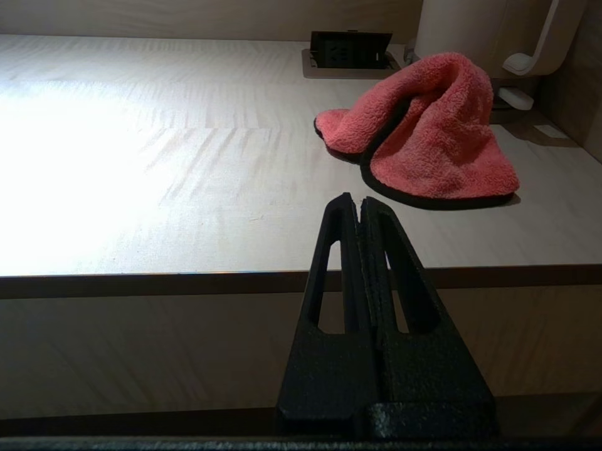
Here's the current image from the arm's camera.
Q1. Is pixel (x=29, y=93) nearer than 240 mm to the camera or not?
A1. no

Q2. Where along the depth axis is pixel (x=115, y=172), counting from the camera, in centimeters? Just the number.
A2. 34.8

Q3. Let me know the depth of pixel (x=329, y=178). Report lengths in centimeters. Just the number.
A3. 34.1

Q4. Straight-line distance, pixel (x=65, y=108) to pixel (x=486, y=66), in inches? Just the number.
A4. 17.6

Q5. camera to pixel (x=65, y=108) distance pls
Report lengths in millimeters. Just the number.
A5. 455

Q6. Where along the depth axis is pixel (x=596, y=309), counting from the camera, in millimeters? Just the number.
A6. 284

